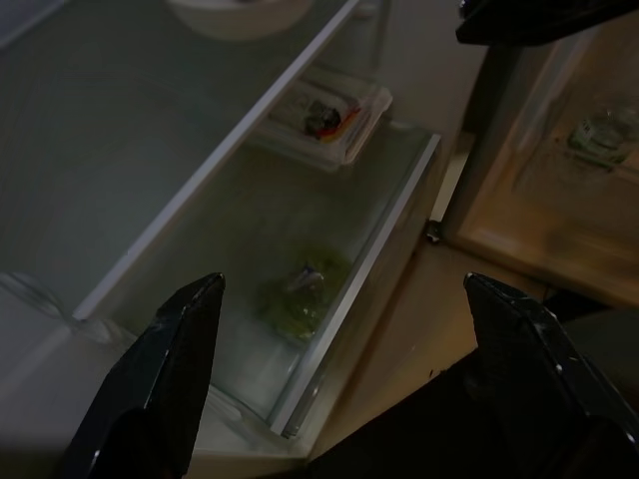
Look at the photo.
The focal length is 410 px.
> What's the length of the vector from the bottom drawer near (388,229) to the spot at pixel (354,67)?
About 24.6 cm
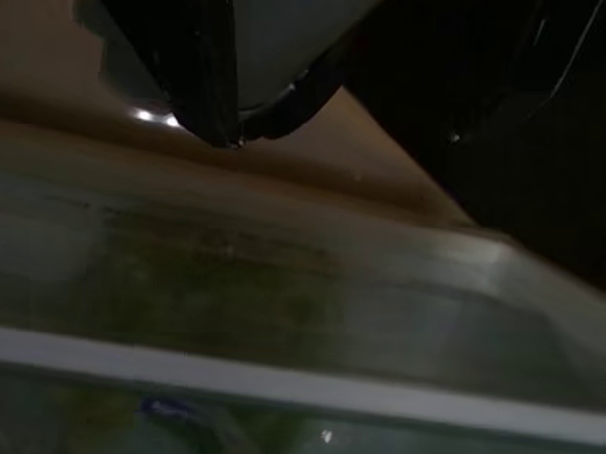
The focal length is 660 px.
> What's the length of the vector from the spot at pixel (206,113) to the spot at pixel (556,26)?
About 4.2 cm
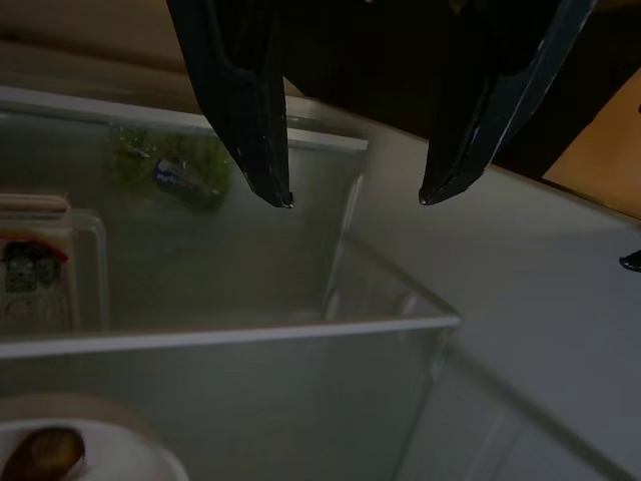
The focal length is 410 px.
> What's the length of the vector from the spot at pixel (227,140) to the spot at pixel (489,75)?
About 5.0 cm
